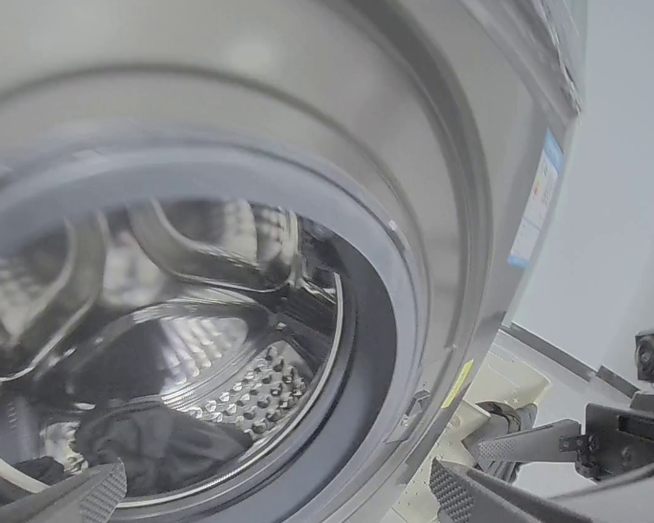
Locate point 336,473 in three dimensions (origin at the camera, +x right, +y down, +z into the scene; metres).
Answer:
(0.014, 0.186, 0.251)

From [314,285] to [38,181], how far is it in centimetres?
43.1

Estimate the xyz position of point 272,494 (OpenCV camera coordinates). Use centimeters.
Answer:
(-4.5, 21.8, 25.4)

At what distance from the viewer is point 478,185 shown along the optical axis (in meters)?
0.20

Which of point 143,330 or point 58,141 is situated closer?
point 58,141

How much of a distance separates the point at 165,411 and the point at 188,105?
34.9 cm

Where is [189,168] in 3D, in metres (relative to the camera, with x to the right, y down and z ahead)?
(-0.043, -0.031, 0.098)

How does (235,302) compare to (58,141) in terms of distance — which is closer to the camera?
(58,141)

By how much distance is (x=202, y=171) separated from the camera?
101 mm

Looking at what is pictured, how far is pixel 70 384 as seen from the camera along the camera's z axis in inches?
13.40

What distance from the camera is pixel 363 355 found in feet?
0.82

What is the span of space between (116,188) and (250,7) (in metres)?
0.08

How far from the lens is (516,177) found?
232 mm

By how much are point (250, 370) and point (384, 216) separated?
16.37 inches

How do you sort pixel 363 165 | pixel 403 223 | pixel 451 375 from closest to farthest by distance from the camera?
pixel 363 165 < pixel 403 223 < pixel 451 375

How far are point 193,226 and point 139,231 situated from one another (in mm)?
73

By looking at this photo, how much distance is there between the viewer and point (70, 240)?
29.9 centimetres

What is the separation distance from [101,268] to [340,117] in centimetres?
34.4

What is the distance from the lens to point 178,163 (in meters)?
0.10

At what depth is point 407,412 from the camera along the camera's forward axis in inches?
11.15

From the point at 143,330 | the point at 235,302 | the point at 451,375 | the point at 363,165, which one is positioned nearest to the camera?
the point at 363,165

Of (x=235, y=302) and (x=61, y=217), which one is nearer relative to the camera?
(x=61, y=217)

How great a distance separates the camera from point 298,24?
4.17 inches
